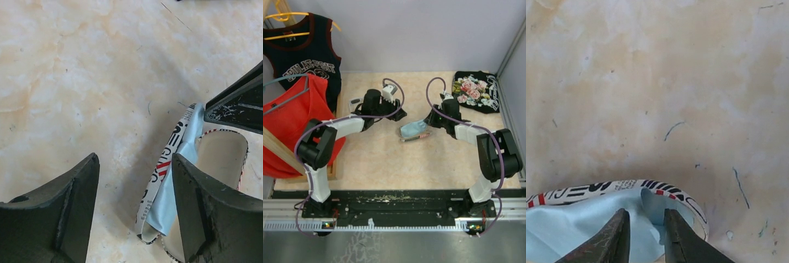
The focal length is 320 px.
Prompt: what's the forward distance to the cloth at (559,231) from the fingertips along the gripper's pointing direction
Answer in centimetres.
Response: 1.2

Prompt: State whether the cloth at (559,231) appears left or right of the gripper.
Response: left

